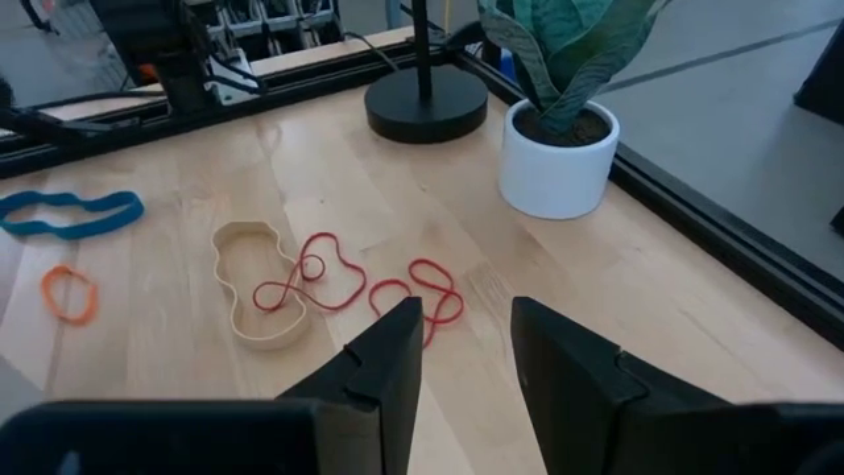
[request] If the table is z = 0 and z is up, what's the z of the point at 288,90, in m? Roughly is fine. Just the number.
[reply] 0.02
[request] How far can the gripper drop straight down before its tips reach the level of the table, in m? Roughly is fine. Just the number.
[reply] 0.18
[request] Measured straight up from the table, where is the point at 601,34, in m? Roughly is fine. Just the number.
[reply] 0.16
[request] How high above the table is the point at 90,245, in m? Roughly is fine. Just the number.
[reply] 0.00
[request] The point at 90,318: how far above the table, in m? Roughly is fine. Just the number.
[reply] 0.00
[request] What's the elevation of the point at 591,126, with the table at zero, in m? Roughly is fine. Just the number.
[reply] 0.07
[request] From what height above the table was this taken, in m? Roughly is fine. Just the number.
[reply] 0.27
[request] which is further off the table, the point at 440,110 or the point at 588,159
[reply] point at 588,159
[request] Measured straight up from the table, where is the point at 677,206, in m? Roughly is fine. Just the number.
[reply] 0.02
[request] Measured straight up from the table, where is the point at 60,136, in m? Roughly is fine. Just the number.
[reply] 0.03
